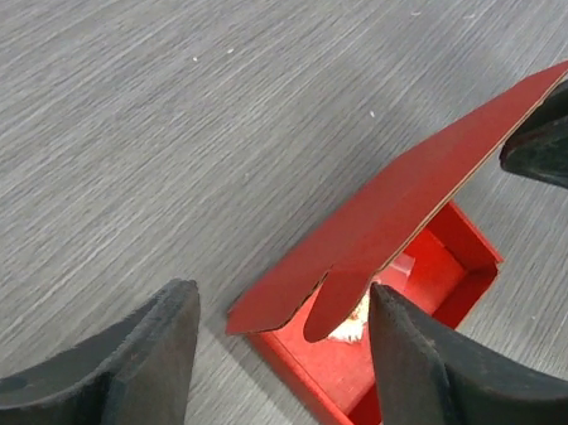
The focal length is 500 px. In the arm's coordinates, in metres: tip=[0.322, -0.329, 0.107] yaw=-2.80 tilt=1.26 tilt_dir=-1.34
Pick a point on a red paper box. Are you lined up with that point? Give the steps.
Red paper box: pixel (400, 233)
Spot straight below the gripper: (266, 305)
Gap right in the image ~ 0.024 m
Gap up in the image ~ 0.012 m
Image right, in the arm's axes = (cos(yaw), sin(yaw)) = (cos(-2.80), sin(-2.80)) = (-0.942, -0.335)
Image up, in the arm's axes = (-sin(yaw), cos(yaw)) = (0.335, -0.942)
Move = gap right * image right + gap up * image up = 0.024 * (-0.942, -0.335) + 0.012 * (0.335, -0.942) = (-0.019, -0.019) m
Target = tip + move = (0.322, -0.329) + (-0.019, -0.019) = (0.303, -0.348) m
Distance to move = sqrt((-0.019)**2 + (-0.019)**2) = 0.027 m
Lined up (within 0.02 m)? 0.027 >= 0.02, so no
